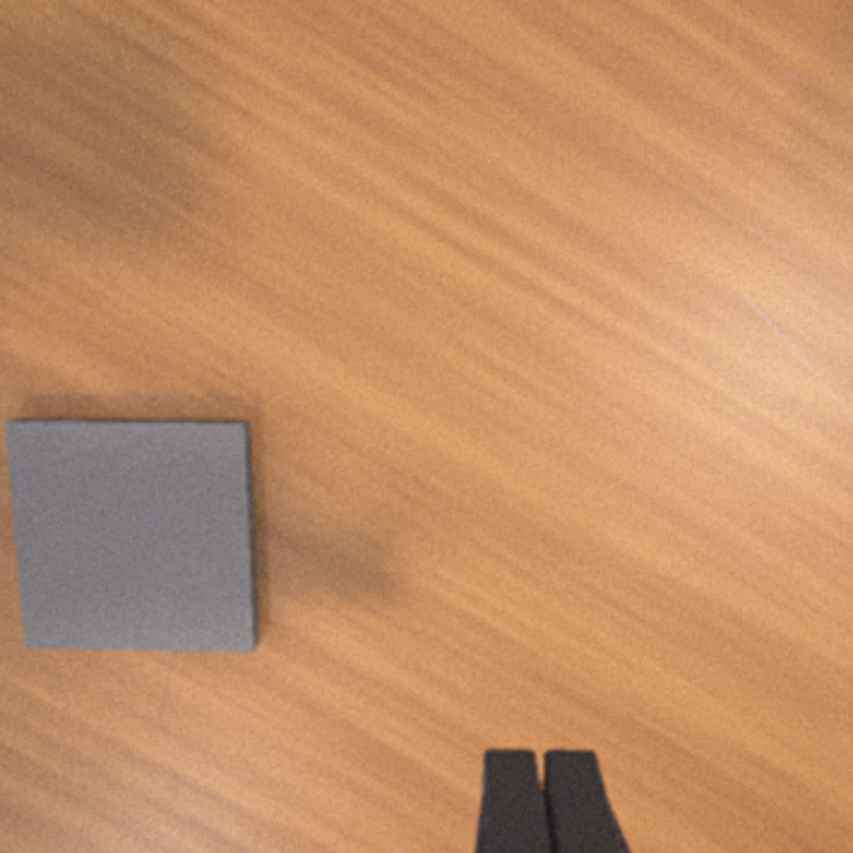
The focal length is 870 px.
Which direction, left or right, aligns the end effector with the tile? Tell me briefly.
Should be left.
how much further does the gripper need to advance to be level with the spot at 433,352
No need to be exact. Answer in a sentence.
It's 9 cm.
how far ahead along the gripper direction is the tile
No need to be exact. Tell me briefly.
9 cm from the fingertips.
How far do I shift left or right to line up with the spot at 234,159? No need to be exact. Tell me briefly.
6 cm left, more or less.
Camera view: the spot at 433,352 left or right of the gripper? Tell me briefly.
Left for the spot at 433,352.
